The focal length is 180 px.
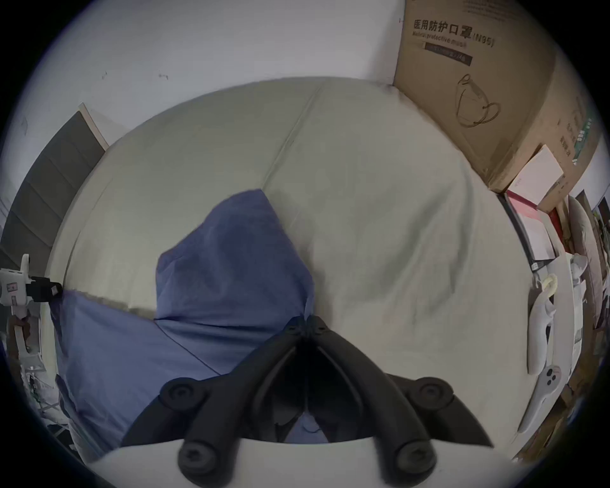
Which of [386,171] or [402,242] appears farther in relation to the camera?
[386,171]

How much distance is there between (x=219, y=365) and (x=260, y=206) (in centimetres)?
15.1

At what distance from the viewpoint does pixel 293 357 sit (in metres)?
0.074

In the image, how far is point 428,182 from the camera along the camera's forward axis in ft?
0.666

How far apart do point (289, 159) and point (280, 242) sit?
0.417 feet

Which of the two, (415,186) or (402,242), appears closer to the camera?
(402,242)

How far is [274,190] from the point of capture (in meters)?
0.196

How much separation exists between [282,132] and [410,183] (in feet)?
0.688

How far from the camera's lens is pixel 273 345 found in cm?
7.6

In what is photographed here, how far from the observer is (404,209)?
7.14 inches

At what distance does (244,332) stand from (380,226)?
0.526 feet

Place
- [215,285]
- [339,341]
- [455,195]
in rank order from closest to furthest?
[339,341]
[215,285]
[455,195]

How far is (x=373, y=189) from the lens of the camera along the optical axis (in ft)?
0.638

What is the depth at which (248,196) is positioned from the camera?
0.610 feet

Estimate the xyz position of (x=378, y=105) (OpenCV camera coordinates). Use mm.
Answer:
(176, -332, 325)

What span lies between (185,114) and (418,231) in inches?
25.67

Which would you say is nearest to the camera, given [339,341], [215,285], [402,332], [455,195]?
[339,341]

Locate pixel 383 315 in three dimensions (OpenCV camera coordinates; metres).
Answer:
(0.065, 0.059, 0.134)

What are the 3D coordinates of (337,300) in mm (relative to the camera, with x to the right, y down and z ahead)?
(27, 46, 142)

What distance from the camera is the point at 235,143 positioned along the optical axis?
0.818ft

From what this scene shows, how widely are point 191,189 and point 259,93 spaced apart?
387 mm

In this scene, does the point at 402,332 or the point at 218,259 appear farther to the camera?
the point at 218,259

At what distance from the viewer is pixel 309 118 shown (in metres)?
0.278
